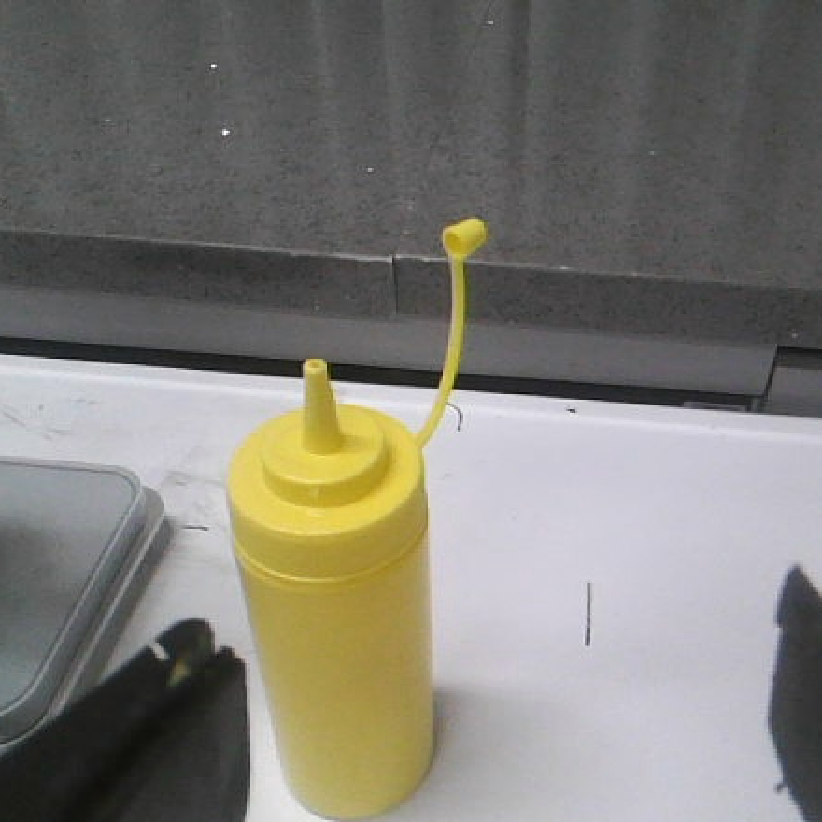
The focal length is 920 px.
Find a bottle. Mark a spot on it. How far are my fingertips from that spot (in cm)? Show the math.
Where the fingertips would meet: at (507, 679), depth ≈ 11.7 cm
Bottle: at (325, 481), depth ≈ 26.4 cm
Forward = object depth - fingertip depth = 26.4 - 11.7 = 14.7 cm
Right of the fingertips ≈ -4.8 cm
Down from the fingertips ≈ -1.6 cm
Straight-line distance = √(forward² + right² + down²) = √(14.7² + (-4.8)² + (-1.6)²) = 15.5 cm
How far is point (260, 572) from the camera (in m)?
0.274
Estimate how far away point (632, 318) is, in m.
0.520
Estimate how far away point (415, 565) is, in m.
0.291
